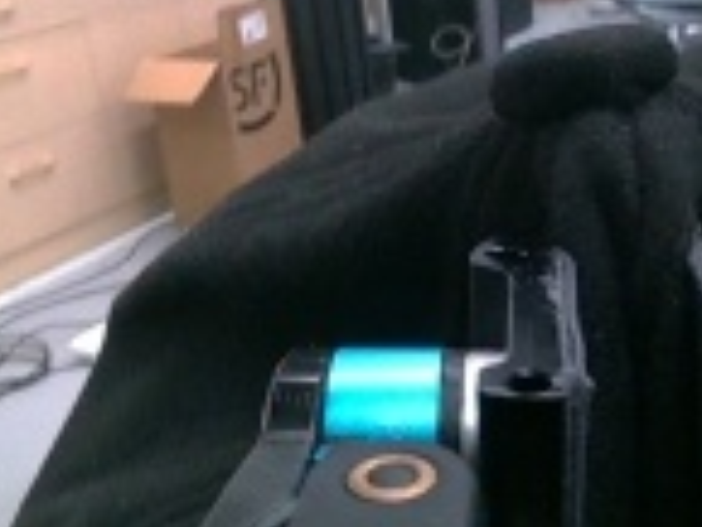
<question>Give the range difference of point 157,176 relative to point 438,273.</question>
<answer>In this image, point 157,176 is behind point 438,273 by roughly 3.28 metres.</answer>
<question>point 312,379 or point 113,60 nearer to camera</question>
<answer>Between point 312,379 and point 113,60, the one more in the foreground is point 312,379.</answer>
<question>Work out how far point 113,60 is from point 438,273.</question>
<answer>distance from point 113,60 to point 438,273 is roughly 3.23 metres</answer>
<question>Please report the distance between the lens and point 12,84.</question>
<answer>The depth of point 12,84 is 2.97 metres.</answer>
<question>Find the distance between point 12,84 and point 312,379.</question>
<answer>Going straight from point 12,84 to point 312,379 covers 3.06 metres.</answer>
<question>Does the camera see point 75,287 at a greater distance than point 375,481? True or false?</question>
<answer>true</answer>
